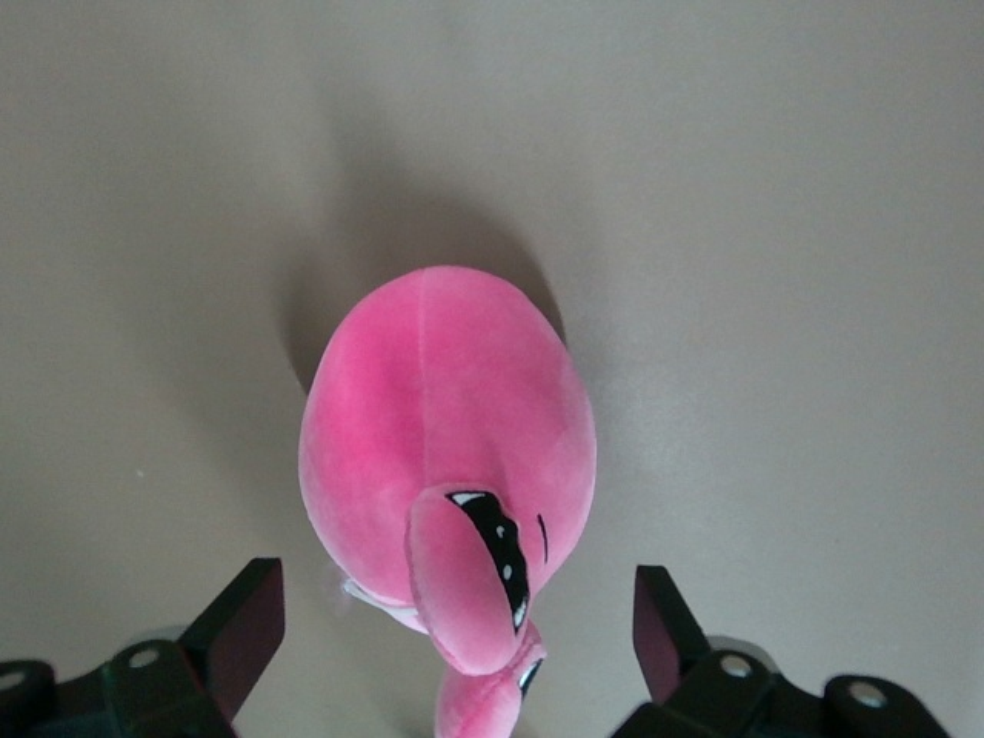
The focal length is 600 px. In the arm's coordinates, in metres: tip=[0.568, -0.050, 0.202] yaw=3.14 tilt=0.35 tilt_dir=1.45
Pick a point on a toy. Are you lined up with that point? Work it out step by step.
Toy: at (446, 432)
Spot straight below the gripper: (467, 539)
Gap right in the picture ≈ -0.011 m
Gap up in the picture ≈ 0.014 m
Picture right, in the arm's axes = (cos(yaw), sin(yaw)) = (cos(3.14), sin(3.14)) = (-1.000, 0.002)
Picture up, in the arm's axes = (-sin(yaw), cos(yaw)) = (-0.002, -1.000)
Move = gap right * picture right + gap up * picture up = -0.011 * (-1.000, 0.002) + 0.014 * (-0.002, -1.000) = (0.011, -0.014) m
New position = tip + move = (0.568, -0.050) + (0.011, -0.014) = (0.579, -0.064) m
Distance to move = sqrt(0.011^2 + (-0.014)^2) = 0.018 m
Lined up (within 0.02 m)? 0.018 < 0.02, so yes
